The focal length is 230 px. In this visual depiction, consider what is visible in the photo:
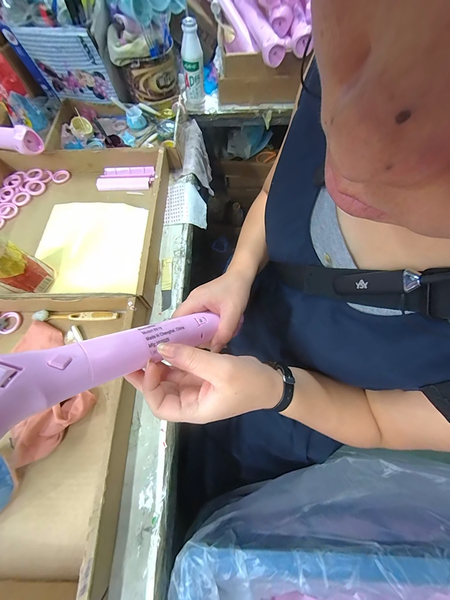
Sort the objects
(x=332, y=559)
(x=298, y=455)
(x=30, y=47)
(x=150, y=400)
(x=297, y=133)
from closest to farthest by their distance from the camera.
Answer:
1. (x=150, y=400)
2. (x=297, y=133)
3. (x=332, y=559)
4. (x=298, y=455)
5. (x=30, y=47)

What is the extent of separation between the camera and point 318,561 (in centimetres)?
26.2

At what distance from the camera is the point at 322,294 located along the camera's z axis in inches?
9.76

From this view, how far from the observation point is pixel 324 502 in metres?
0.364

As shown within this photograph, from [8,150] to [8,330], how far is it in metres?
0.382

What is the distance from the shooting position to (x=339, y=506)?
36.1cm

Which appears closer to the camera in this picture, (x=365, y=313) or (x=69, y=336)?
(x=365, y=313)

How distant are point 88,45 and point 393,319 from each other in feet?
2.357

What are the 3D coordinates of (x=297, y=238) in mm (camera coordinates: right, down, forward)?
(82, -69, 263)

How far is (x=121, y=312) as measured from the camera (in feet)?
1.297

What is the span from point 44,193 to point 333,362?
25.46 inches

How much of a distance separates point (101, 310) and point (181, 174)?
351 mm

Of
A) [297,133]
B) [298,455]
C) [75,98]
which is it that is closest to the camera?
[297,133]

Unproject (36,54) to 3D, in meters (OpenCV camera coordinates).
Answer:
(-0.390, -0.507, 0.482)

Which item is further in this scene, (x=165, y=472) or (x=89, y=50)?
(x=89, y=50)

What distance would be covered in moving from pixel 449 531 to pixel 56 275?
2.285ft

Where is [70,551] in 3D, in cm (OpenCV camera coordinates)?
(-18.4, 30.0, 27.9)

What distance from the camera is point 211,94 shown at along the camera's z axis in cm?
64.9

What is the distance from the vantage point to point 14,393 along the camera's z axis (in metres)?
0.129

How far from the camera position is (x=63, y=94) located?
0.553 metres

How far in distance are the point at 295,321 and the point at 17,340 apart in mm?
435

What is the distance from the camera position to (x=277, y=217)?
0.279 m

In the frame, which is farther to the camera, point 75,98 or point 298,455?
point 75,98
